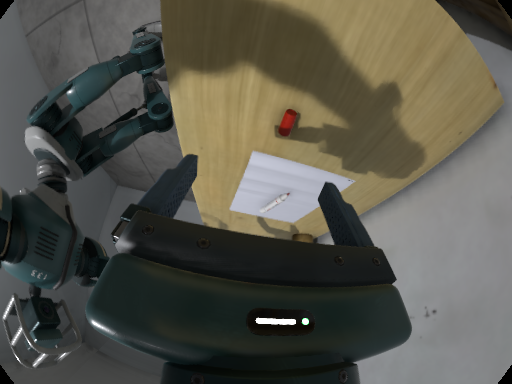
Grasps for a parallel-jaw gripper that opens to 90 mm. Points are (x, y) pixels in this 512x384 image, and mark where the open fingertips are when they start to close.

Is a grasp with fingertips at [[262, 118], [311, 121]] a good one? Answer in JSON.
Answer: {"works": true}

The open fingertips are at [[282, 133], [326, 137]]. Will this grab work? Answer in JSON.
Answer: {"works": false, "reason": "slips"}

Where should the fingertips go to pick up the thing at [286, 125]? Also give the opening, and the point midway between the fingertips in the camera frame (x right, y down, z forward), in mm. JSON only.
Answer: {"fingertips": [[273, 117], [300, 123]], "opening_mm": 37, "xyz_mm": [40, -93, 226]}

